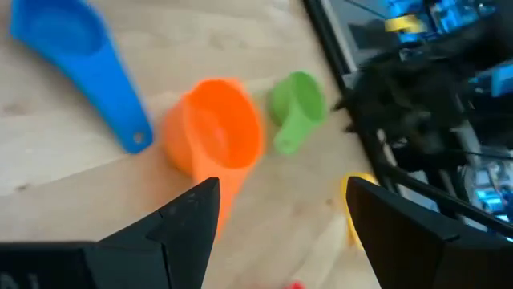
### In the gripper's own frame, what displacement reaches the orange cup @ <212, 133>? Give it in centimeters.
The gripper should go 5.7 centimeters to the left, 2.1 centimeters down and 15.3 centimeters forward.

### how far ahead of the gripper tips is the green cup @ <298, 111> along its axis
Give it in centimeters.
Approx. 22.3 centimeters.

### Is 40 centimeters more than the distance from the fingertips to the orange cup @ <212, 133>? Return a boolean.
true

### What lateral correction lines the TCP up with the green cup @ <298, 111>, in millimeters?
Close to 39 millimeters to the right.

